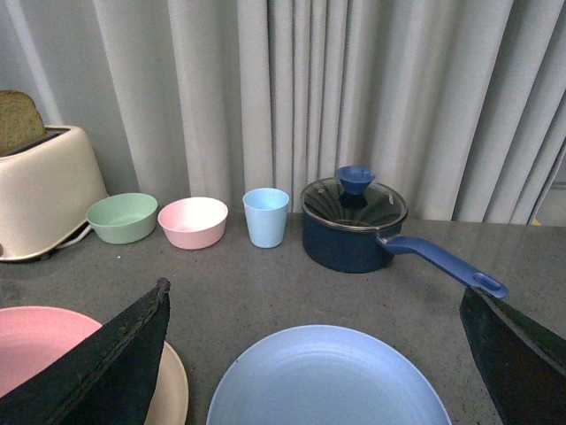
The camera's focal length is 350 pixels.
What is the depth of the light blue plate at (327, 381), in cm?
35.9
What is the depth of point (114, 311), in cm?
46.8
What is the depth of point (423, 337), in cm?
43.7
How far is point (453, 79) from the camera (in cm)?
56.9
